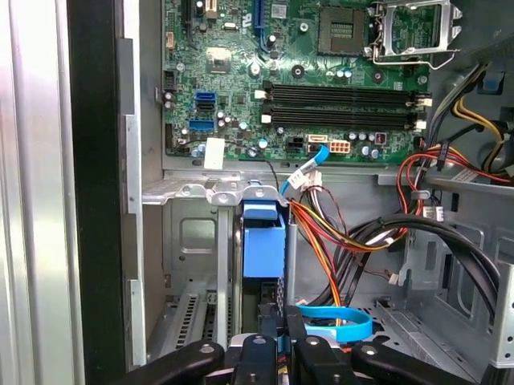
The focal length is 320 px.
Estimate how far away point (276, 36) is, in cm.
28.1
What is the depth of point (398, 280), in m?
0.281
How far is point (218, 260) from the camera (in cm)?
16.4
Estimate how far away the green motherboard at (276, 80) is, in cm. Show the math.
Physical size ≈ 24.1 cm
Edges: (164, 80), (427, 82)
Size in pixels = sqrt((427 - 164)^2 + (82 - 80)^2) = 263 px
Distance = focal length * physical size / size in pixels = 320 * 24.1 / 263 = 29.3 cm
